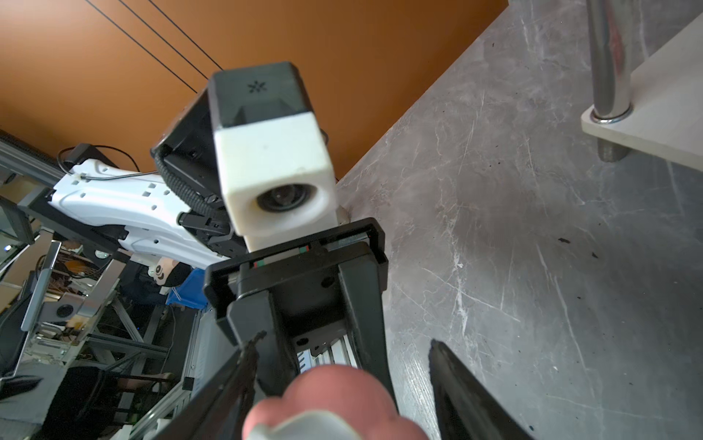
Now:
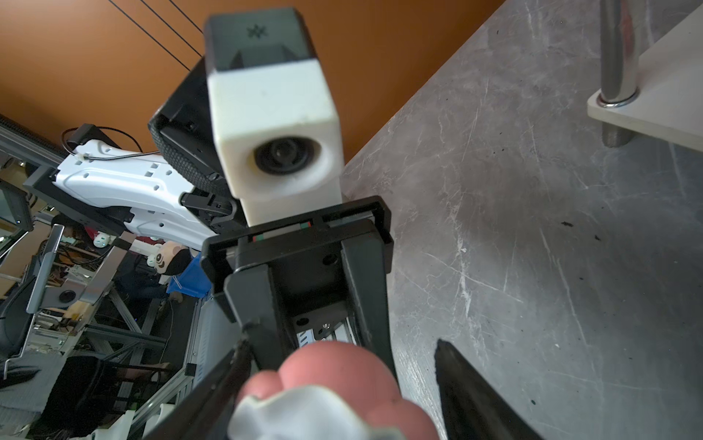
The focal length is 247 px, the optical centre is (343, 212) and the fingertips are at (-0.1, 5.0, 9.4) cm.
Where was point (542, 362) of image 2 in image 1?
[540, 385]
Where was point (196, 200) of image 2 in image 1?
[194, 220]
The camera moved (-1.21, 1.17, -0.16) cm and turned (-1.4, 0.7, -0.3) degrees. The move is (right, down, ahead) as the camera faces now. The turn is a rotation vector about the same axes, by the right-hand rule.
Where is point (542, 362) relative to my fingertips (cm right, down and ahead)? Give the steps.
Match in image 1: (540, 385)
Lens distortion: small, but non-square pixels can throw off triangulation
Depth ≈ 24.8 cm
Right of the camera ≈ 20.1 cm
Down from the camera ≈ 14.1 cm
From the fingertips = (right, down, depth) − fingertips = (20.1, 14.1, 24.8) − (-0.1, 5.0, 9.4) = (20.2, 9.1, 15.4) cm
Between the fingers? no
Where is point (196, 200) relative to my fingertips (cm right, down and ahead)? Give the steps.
Match in image 1: (194, 220)
Lens distortion: small
Corrected for the turn = (194, 220) rotated by (1.4, -0.7, 0.3) degrees = (190, 213)
Shift in y = 213 − 200 = 13 px
Pixels from centre = 213 − 212 = 1 px
Depth = (focal length × move down − pixels from centre × move ahead) / shift = (247 × 1.17 − 1 × (-0.16)) / 13 = (288.99 − (-0.16)) / 13 = 289.15 / 13 = 22.2 cm
Right of the camera = (x − centre x) × depth / focal length = (196 − 343) × 22.2 / 247 = -13.2 cm
Down from the camera = (y − centre y) × depth / focal length = (200 − 212) × 22.2 / 247 = -1.1 cm
From the fingertips = (right, down, depth) − fingertips = (-13.2, -1.1, 22.2) − (-0.1, 5.0, 9.4) = (-13.1, -6.1, 12.8) cm
Between the fingers? no
